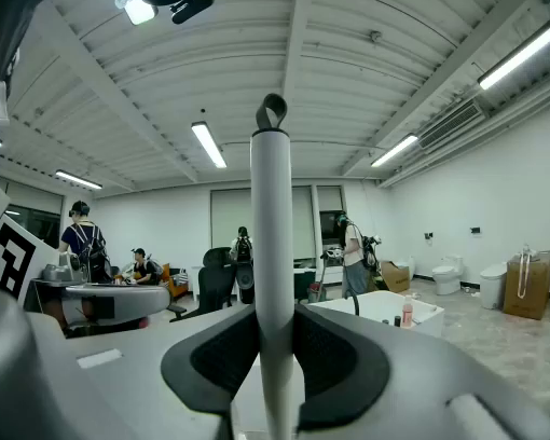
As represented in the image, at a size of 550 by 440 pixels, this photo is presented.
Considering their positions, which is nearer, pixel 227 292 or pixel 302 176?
pixel 227 292

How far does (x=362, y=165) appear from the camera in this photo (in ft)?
11.315

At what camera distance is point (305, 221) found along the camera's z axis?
3911mm

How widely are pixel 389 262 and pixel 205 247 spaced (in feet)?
12.573

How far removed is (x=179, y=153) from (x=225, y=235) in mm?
2020

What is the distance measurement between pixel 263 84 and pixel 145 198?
400.6 centimetres

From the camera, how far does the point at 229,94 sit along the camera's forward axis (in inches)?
61.24

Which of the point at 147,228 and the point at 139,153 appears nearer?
the point at 139,153

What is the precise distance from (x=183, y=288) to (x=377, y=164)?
4764 mm

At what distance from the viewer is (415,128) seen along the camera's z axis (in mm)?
2001

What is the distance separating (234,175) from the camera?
357.8 cm

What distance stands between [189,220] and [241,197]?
4.426ft

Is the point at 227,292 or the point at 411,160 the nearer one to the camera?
the point at 227,292

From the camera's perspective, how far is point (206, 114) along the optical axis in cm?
181.5

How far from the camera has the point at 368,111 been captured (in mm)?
1855

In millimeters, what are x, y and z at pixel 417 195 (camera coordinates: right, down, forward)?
(3244, -561, 2966)

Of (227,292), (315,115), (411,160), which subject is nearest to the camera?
(227,292)

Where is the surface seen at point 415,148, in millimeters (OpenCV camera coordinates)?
(2866, -1477, 2540)

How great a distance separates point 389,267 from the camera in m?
2.534

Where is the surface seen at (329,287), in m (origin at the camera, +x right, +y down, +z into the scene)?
(1.274, 1.582, 3.539)

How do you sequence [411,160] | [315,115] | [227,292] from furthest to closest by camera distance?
[411,160] → [315,115] → [227,292]

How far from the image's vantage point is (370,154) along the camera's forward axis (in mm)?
2448

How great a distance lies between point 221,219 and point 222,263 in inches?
102.68
